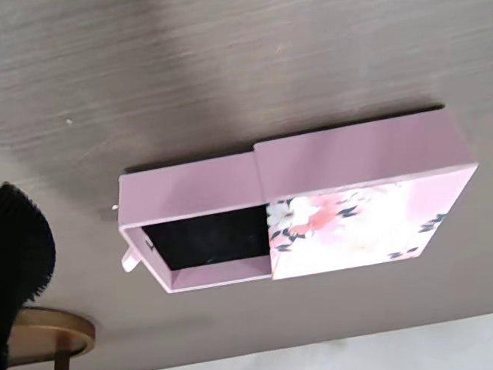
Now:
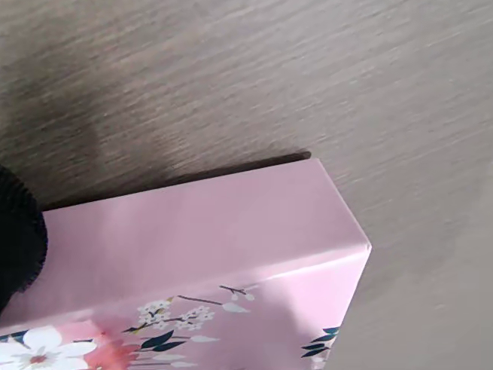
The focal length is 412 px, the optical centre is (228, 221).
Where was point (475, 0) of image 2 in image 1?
out of view
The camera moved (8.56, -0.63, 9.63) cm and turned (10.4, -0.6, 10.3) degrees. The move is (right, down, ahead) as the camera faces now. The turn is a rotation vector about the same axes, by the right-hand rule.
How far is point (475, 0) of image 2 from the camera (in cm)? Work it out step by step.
Match in image 1: out of view, so can't triangulate
Depth: about 9.1 cm
